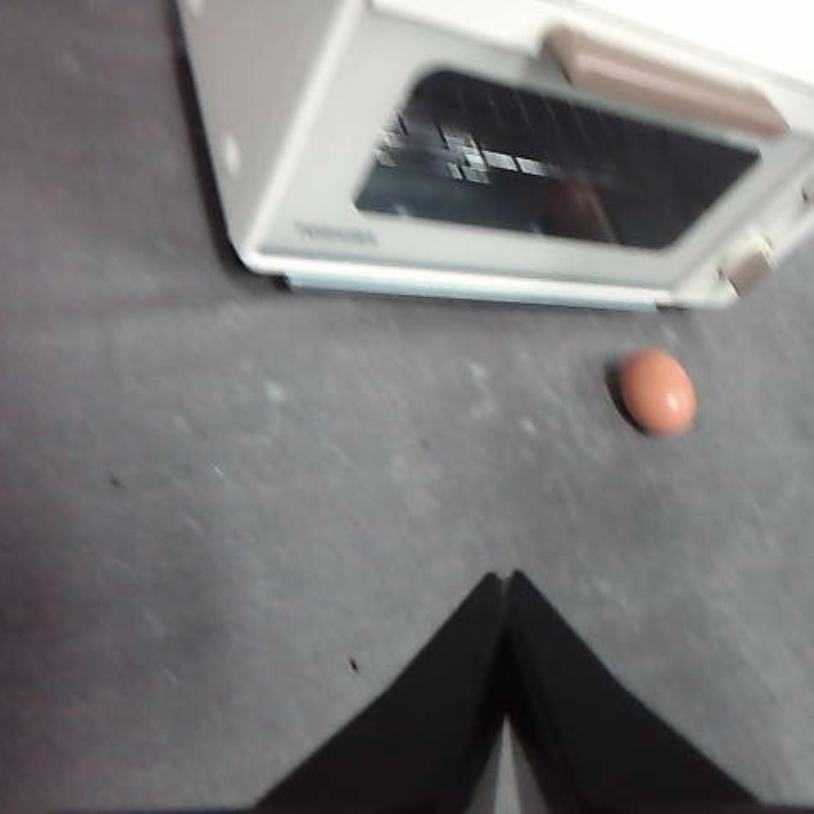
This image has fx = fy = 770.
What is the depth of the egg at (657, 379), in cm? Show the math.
Actual span: about 5.6 cm
Edges: (657, 350), (657, 433)
Apparent span = 433 - 350 = 83 px
Depth = focal length * actual span / apparent span = 770 * 5.6 / 83 = 52.0 cm
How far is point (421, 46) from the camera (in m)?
0.297
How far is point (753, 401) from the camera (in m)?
0.587
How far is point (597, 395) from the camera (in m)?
0.500
